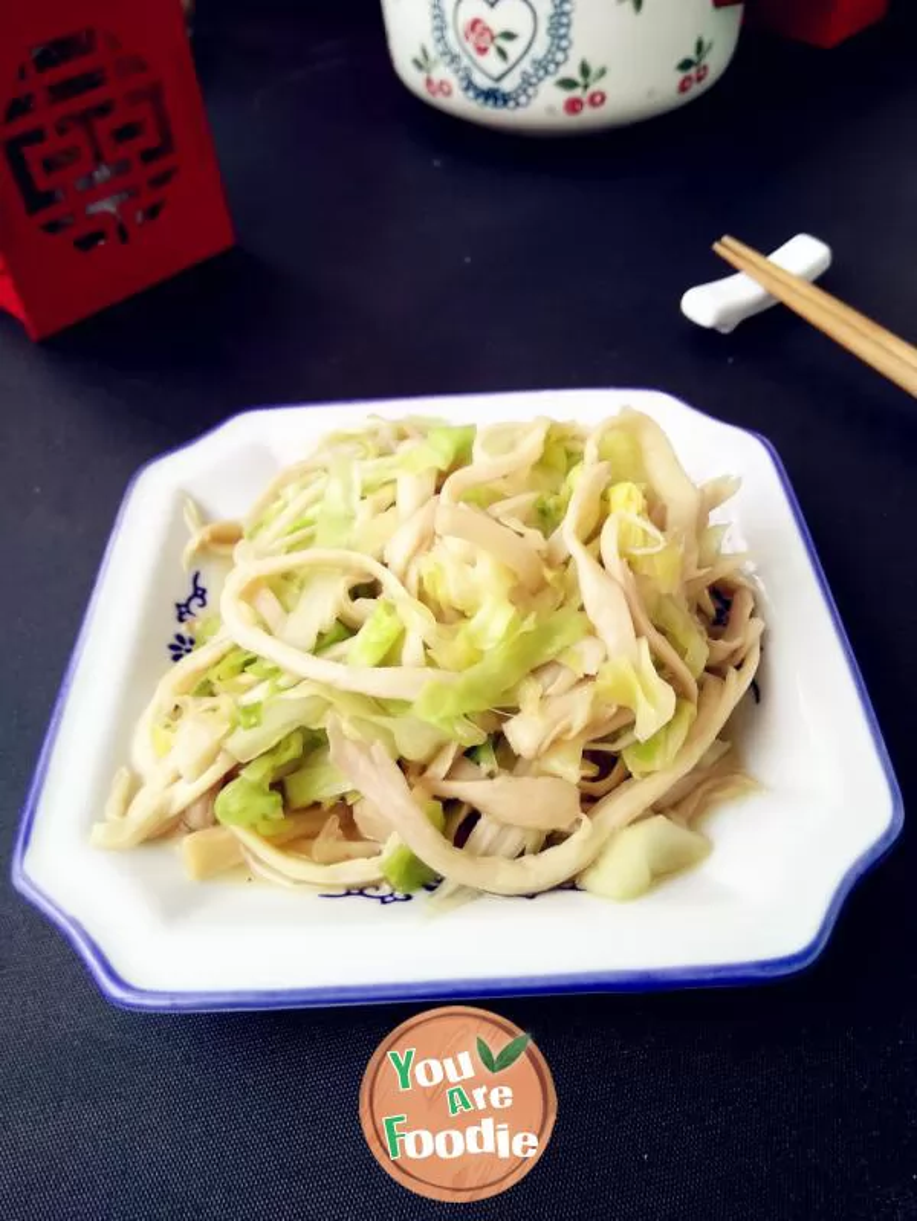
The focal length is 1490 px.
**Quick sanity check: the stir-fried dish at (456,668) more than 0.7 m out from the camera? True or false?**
False.

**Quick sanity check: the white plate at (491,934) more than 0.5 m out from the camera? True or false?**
False.

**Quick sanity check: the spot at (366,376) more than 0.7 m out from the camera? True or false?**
False.

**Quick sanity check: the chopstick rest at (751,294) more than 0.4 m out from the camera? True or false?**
True.

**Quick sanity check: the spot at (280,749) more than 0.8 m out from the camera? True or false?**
False.

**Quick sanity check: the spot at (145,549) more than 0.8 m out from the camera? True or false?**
False.

